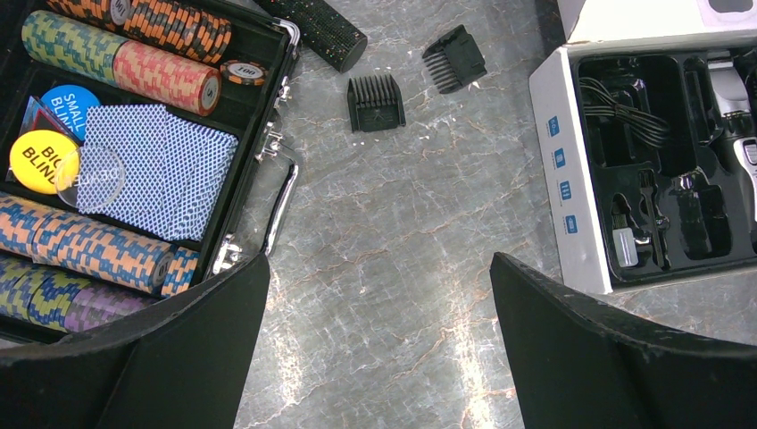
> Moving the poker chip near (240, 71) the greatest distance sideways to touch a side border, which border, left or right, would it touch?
Right
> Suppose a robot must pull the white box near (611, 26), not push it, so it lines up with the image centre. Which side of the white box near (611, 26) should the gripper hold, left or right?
Left
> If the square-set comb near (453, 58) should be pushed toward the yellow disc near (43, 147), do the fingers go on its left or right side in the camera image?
Right
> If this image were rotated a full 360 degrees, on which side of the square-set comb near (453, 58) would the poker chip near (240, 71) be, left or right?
Left
